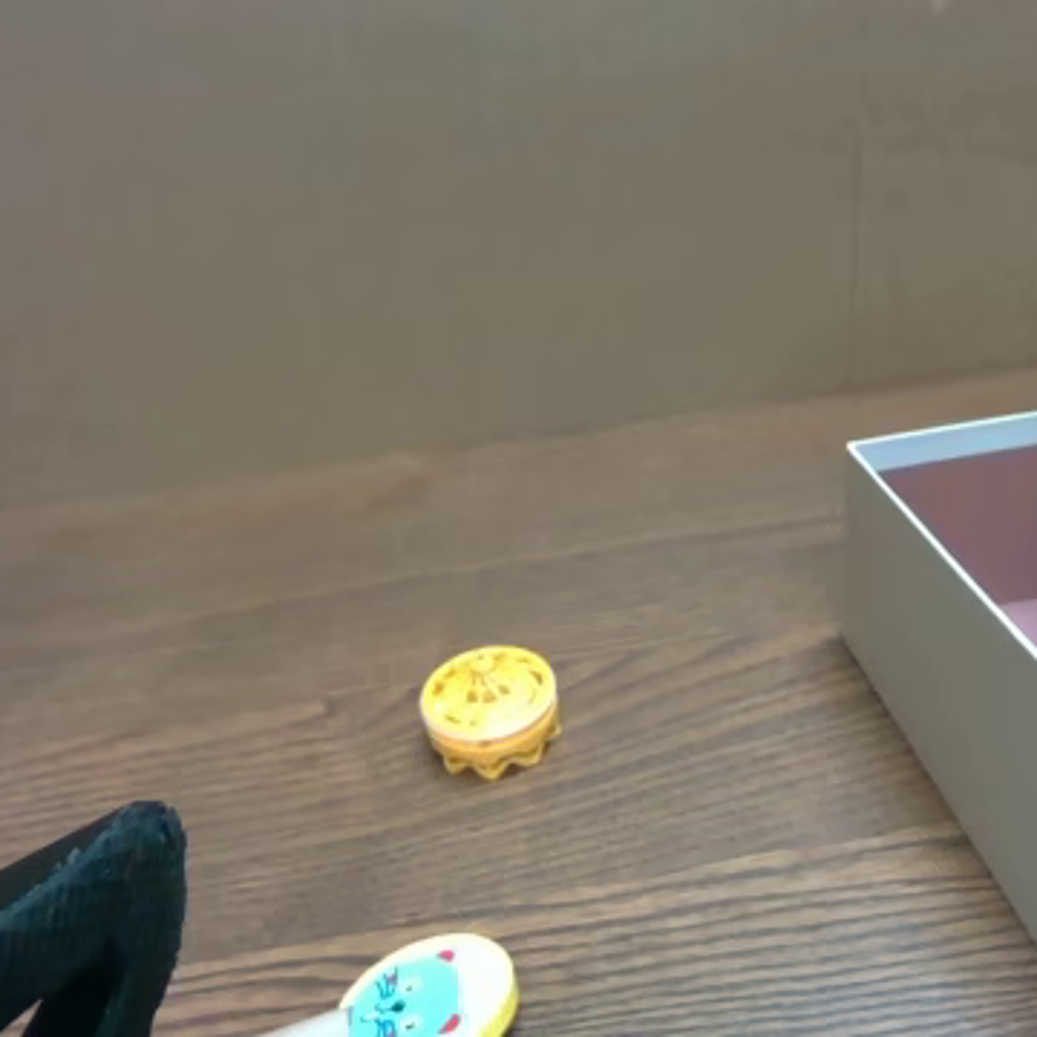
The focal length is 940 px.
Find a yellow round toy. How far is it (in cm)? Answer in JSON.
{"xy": [491, 692], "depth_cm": 34.9}
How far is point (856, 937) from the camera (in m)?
0.275
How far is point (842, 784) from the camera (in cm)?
32.7
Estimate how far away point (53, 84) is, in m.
0.472
